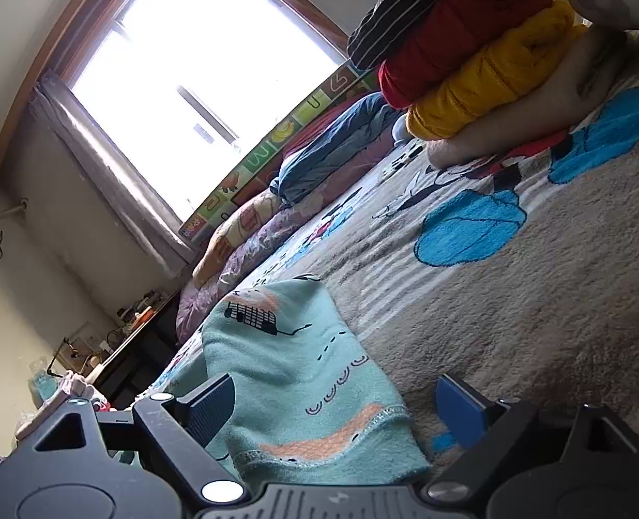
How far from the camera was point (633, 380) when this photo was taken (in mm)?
70

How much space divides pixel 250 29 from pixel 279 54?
0.222 m

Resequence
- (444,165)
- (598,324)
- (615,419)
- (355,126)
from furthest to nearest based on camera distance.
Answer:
(355,126) > (444,165) > (598,324) > (615,419)

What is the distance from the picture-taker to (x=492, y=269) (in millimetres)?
171

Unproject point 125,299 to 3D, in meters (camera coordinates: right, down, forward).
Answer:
(-1.262, 0.239, 2.266)

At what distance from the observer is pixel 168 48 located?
71.19 inches

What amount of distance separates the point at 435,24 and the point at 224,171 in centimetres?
181.3

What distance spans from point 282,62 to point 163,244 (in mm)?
1139

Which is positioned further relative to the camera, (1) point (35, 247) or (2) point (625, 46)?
(1) point (35, 247)

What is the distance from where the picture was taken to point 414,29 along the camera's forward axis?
30.0cm

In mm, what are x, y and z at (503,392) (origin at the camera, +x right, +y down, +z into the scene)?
(59, 42, 107)

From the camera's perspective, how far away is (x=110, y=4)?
5.498ft

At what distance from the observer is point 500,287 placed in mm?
155

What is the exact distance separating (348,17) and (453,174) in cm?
158.0

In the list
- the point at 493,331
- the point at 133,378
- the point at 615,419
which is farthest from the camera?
the point at 133,378

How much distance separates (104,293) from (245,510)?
267.2 cm

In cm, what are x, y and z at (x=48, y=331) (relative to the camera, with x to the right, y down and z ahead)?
(-166.9, 40.0, 190.7)

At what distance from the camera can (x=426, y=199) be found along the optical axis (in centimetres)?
37.6

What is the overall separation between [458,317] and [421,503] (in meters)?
0.123

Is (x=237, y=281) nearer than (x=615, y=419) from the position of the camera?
No

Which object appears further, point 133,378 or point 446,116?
point 133,378

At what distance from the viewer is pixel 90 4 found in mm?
1606

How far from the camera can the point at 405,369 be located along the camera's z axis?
0.164m
